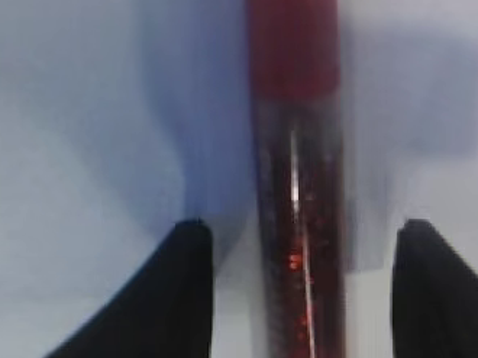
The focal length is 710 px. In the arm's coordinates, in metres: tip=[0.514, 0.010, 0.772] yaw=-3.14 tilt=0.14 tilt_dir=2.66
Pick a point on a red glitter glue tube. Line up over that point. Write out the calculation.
Red glitter glue tube: at (291, 50)
Going straight down, the gripper lands at: (304, 271)
Offset right in the picture ≈ -0.003 m
Offset up in the picture ≈ 0.042 m
Picture right, in the arm's axes = (cos(yaw), sin(yaw)) = (cos(-3.14), sin(-3.14)) = (-1.000, -0.002)
Picture up, in the arm's axes = (-sin(yaw), cos(yaw)) = (0.002, -1.000)
Move = offset right · picture right + offset up · picture up = -0.003 · (-1.000, -0.002) + 0.042 · (0.002, -1.000) = (0.003, -0.042) m
Goal = tip + move = (0.514, 0.010) + (0.003, -0.042) = (0.517, -0.032) m
Length of the move = √(0.003² + (-0.042)²) = 0.042 m
Lined up before the move (within 0.02 m)? 0.042 ≥ 0.02, so no
